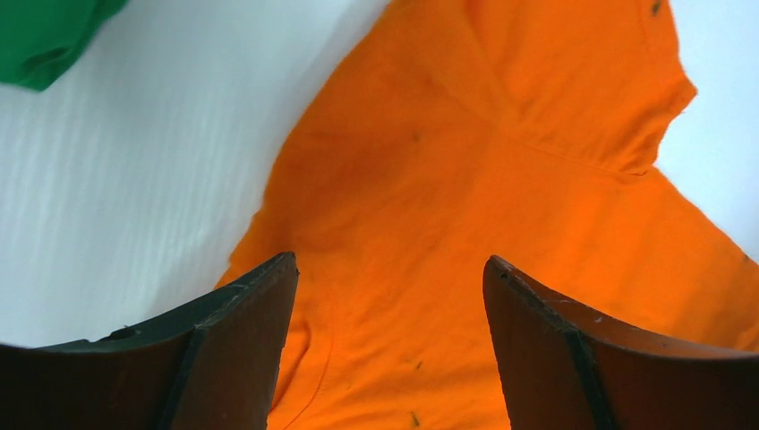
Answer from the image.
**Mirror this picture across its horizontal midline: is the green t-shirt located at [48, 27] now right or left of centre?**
Left

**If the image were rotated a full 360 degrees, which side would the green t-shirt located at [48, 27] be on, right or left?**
Left

